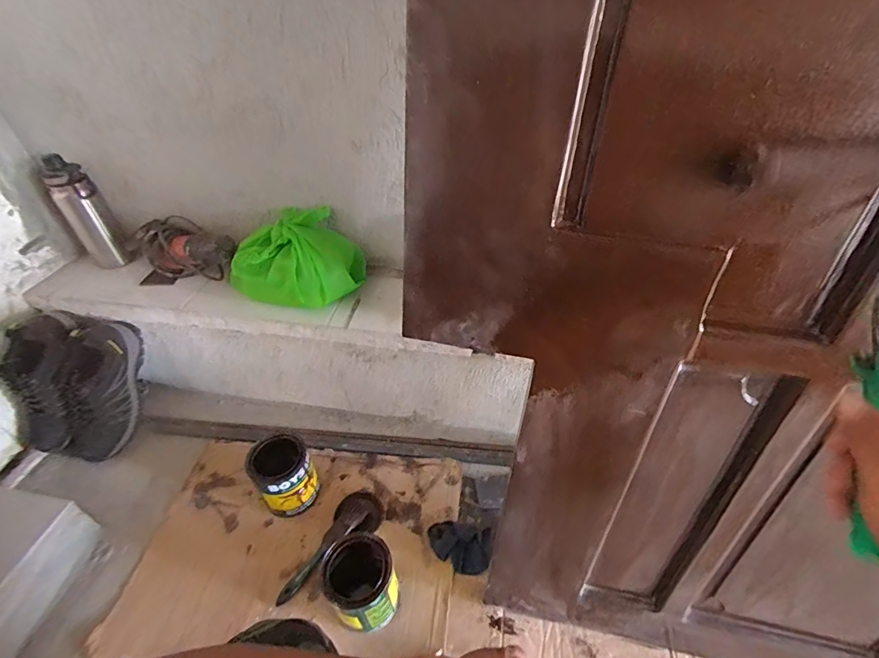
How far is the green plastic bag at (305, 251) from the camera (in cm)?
81.7
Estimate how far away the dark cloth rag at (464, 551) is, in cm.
76.9
